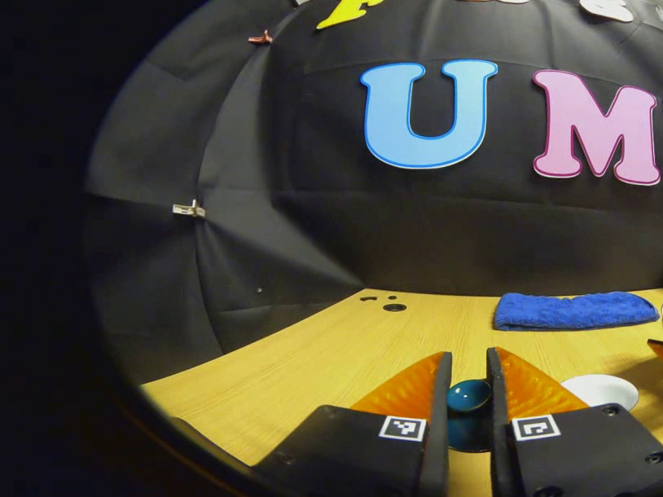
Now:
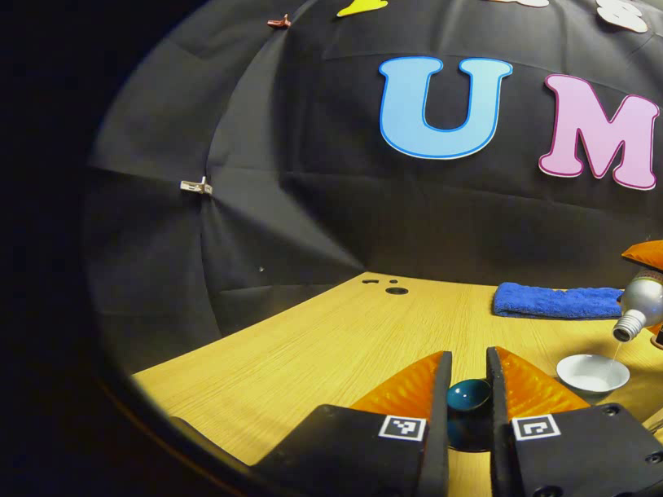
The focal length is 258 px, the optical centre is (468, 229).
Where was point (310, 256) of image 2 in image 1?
[307, 275]
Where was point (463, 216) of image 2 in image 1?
[458, 226]
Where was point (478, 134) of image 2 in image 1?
[467, 139]
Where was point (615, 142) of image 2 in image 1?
[613, 136]
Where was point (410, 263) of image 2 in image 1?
[408, 278]
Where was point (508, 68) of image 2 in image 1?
[493, 68]
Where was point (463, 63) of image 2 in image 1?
[445, 67]
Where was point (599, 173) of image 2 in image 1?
[599, 171]
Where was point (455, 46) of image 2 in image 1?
[437, 49]
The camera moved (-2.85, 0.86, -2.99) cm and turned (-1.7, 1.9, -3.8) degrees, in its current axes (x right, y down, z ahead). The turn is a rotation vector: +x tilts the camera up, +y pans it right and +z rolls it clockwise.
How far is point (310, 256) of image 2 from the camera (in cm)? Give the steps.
Match in image 1: (307, 275)
Lens distortion: too large to triangulate
Depth by eye ≈ 61.5 cm
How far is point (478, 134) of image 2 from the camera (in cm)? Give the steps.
Match in image 1: (467, 139)
Lens distortion: too large to triangulate
Depth by eye ≈ 57.8 cm
